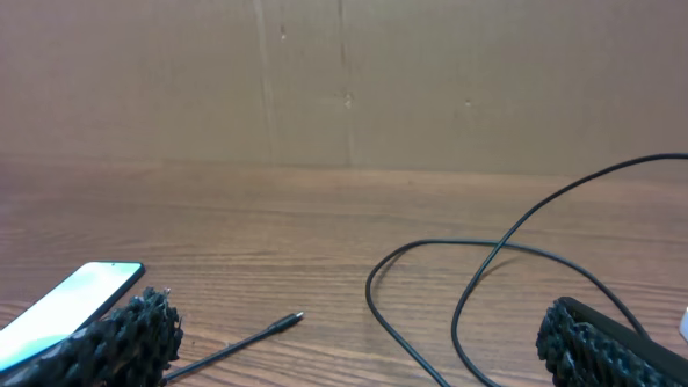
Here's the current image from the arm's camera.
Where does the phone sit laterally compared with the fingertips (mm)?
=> left by 286
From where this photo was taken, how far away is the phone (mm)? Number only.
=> 371
